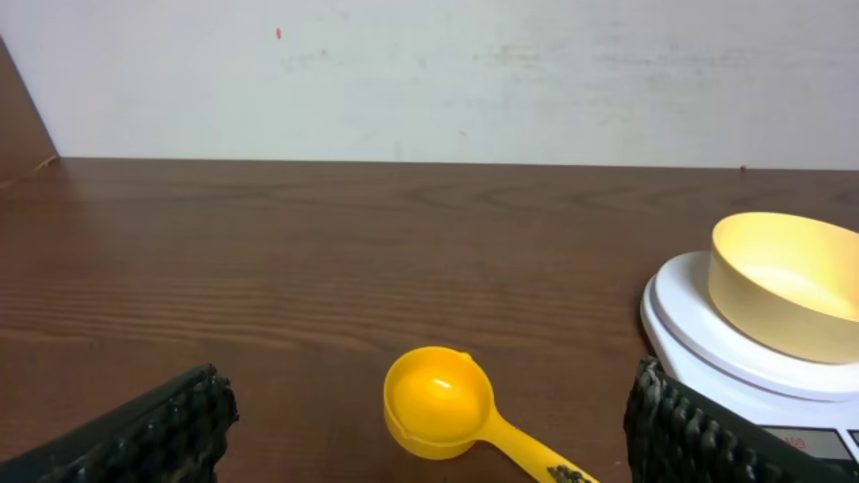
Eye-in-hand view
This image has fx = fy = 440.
- To remove the part of the scale at pixel column 795, row 395 from the shot by discarding one half, right or left, which half goes?
- right
- Would the scale at pixel column 795, row 395 be cut away before the middle if you cropped the photo bit by bit from its left side?
- no
